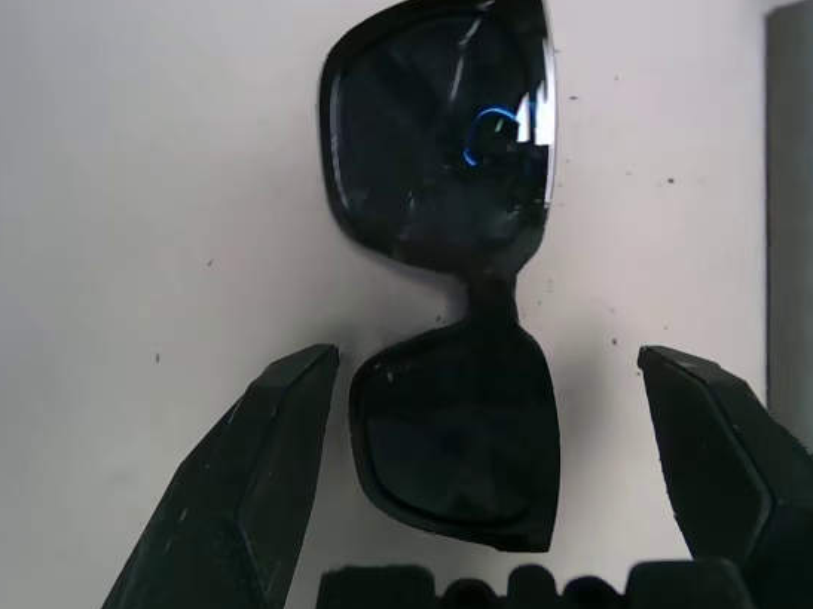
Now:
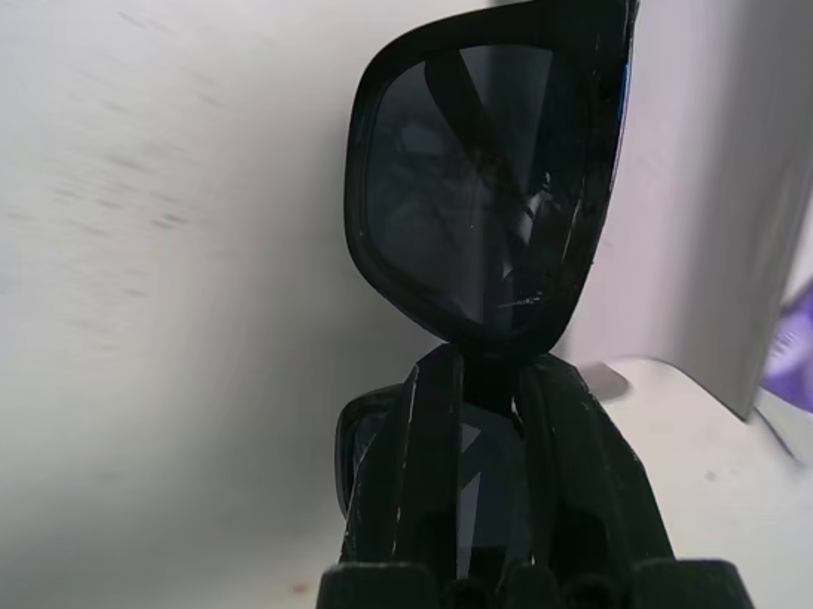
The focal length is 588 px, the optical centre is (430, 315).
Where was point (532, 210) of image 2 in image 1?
moved
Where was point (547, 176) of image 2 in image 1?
moved
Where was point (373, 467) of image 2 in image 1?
on the gripper
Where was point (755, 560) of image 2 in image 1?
out of view
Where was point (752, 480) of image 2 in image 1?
out of view
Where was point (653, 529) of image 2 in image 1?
on the gripper
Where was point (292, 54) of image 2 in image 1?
[604, 178]
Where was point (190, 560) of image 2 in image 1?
out of view
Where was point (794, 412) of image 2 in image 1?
out of view
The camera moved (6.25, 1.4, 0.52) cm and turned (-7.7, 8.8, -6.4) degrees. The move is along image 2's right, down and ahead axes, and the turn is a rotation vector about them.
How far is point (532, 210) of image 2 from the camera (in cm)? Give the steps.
In image 1: it moved, so can't triangulate
Estimated depth ≈ 11.3 cm
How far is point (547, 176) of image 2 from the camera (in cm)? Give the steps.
In image 1: it moved, so can't triangulate
Estimated depth ≈ 11.0 cm
